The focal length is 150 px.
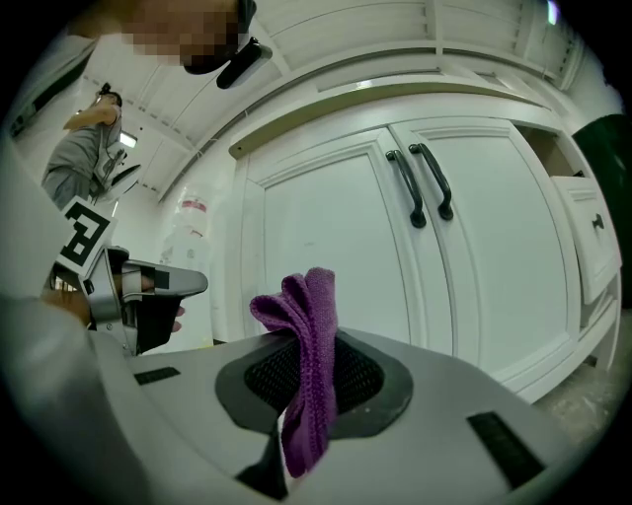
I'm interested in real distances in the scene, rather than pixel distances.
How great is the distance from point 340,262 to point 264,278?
0.119m

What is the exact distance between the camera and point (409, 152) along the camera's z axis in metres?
0.170

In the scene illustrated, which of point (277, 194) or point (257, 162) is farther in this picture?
point (257, 162)

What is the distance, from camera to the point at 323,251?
197 mm

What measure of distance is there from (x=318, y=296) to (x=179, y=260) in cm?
105.7

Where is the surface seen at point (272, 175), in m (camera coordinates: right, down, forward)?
(-0.084, -0.145, 0.253)

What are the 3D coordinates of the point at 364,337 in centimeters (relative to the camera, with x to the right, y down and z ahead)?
(3.0, 5.4, 8.4)

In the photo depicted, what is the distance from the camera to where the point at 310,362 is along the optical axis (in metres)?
0.080

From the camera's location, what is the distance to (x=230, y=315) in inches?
8.99

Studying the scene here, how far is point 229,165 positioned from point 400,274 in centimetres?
174.8

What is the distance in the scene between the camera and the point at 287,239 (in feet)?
0.721

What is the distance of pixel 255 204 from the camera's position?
0.835 feet

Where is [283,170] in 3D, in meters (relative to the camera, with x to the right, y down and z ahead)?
(-0.060, -0.149, 0.245)

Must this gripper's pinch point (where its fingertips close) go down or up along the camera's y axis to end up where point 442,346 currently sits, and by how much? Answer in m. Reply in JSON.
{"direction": "down", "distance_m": 0.052}

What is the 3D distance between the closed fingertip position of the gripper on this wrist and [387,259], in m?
0.117

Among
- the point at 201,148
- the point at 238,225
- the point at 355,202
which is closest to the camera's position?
the point at 355,202

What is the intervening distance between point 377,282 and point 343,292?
0.043m

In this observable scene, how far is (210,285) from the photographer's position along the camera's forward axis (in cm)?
94.6

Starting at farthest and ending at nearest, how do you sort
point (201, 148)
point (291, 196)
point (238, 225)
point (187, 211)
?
1. point (201, 148)
2. point (187, 211)
3. point (238, 225)
4. point (291, 196)

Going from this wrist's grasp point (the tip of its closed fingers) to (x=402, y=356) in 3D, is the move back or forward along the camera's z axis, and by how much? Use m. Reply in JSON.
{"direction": "back", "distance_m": 0.046}

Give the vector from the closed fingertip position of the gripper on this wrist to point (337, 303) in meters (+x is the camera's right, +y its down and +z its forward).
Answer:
(0.032, 0.010, 0.072)

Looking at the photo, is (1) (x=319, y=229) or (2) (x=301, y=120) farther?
(2) (x=301, y=120)

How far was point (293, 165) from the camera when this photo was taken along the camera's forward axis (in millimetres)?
239

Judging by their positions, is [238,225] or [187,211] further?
[187,211]

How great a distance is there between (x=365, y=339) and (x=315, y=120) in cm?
36.8

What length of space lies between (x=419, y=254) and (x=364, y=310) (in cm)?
9.0

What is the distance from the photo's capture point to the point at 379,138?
0.628 feet
